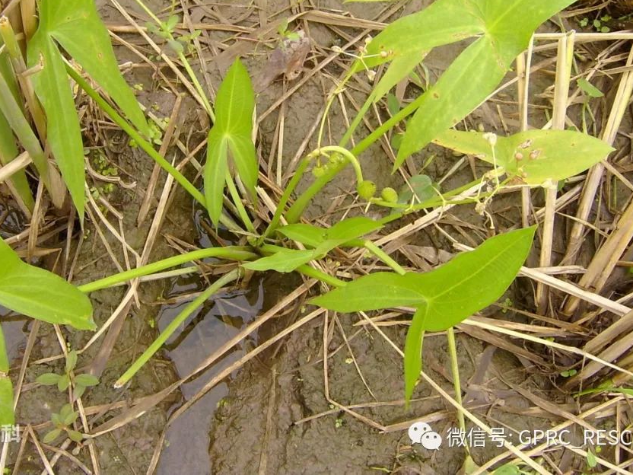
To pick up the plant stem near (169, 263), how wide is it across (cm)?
0.7
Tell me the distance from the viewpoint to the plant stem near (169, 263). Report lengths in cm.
55.6
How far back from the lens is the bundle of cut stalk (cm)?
50.3
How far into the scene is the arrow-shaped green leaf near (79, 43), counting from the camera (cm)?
50.9
